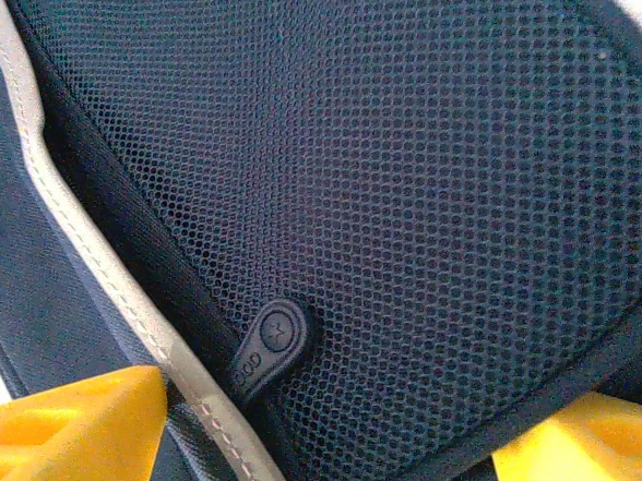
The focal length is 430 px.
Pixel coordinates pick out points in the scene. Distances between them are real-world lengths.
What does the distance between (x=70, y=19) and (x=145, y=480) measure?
116 millimetres

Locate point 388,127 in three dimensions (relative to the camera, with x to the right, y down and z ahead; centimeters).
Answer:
(1.3, -2.2, 8.3)

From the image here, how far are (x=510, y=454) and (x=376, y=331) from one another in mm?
33

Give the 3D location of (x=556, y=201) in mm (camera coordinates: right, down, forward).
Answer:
(39, -7, 71)

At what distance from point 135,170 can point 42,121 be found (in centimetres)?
3.3

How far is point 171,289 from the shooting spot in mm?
100

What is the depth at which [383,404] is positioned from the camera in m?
0.081

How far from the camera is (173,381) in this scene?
3.59 inches

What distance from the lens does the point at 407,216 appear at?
0.266 ft

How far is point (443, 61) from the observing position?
0.079 meters

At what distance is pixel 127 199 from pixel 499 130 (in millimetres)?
85

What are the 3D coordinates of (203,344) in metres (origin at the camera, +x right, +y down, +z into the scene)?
(-0.027, 0.023, 0.097)

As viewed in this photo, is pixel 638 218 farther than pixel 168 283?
No

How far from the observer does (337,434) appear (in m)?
0.084

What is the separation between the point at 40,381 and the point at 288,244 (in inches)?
3.72

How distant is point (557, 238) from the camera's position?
0.233 ft

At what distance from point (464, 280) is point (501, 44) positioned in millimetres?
43

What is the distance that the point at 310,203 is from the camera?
0.290 feet

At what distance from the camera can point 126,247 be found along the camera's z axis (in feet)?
0.343
